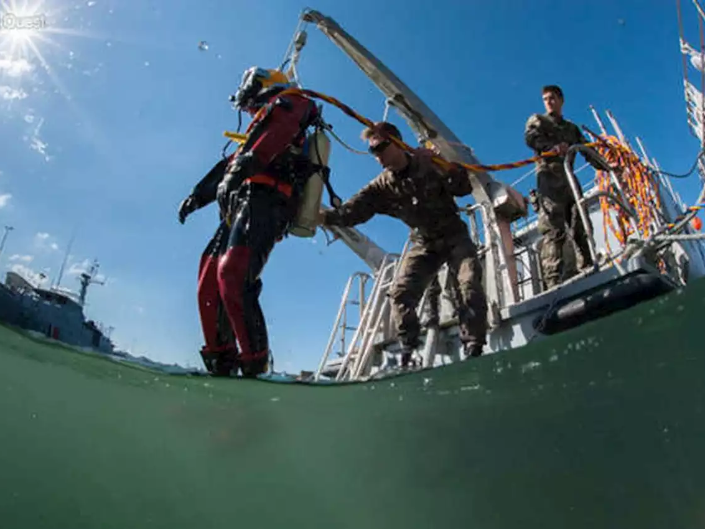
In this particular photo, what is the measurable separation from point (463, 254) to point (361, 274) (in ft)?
11.4

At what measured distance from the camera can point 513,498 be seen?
3.05 m

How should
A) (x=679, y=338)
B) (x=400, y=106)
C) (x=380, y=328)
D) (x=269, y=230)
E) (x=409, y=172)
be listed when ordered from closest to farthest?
(x=679, y=338) → (x=269, y=230) → (x=409, y=172) → (x=380, y=328) → (x=400, y=106)

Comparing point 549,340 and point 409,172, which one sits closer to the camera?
point 549,340

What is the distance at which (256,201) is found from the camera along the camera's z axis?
3211 mm

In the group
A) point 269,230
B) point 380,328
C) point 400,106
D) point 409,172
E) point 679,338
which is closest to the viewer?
point 679,338

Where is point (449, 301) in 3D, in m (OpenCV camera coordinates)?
(1.17, 0.44, 5.34)

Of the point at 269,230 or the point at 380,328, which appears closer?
the point at 269,230

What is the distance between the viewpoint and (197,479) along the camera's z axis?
3847 mm

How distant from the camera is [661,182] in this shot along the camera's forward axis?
7.03 m

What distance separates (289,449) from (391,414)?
1.03 meters

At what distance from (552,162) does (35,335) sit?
507 cm

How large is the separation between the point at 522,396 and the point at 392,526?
5.11ft

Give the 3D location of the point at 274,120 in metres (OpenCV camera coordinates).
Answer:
(-0.58, -1.07, 3.30)

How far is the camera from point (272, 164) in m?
3.37

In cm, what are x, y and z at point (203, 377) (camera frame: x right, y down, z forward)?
(-105, 80, 315)

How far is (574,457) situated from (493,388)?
65 centimetres

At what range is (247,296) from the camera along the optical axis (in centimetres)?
307

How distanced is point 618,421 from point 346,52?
689 centimetres

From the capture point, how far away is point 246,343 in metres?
2.90

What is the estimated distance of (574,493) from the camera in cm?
286

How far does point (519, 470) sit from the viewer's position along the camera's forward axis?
9.79 feet

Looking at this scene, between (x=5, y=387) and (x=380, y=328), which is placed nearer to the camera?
(x=5, y=387)
